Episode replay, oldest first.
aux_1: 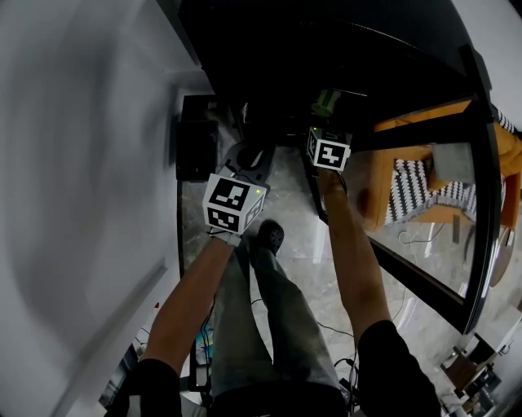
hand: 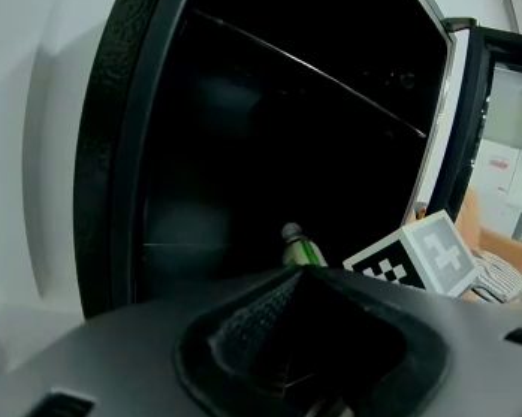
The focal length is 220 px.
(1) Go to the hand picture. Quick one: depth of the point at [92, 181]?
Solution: Around 11.1 centimetres.
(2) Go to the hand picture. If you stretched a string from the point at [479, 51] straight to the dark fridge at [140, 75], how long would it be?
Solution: Around 37.8 centimetres.
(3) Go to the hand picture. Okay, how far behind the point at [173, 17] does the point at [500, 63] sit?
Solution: Around 7.1 centimetres.
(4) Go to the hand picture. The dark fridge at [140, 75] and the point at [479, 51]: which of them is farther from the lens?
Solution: The point at [479, 51].
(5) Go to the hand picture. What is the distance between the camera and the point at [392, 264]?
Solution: Around 16.2 centimetres.
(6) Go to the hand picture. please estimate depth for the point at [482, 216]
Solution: Around 153.1 centimetres.
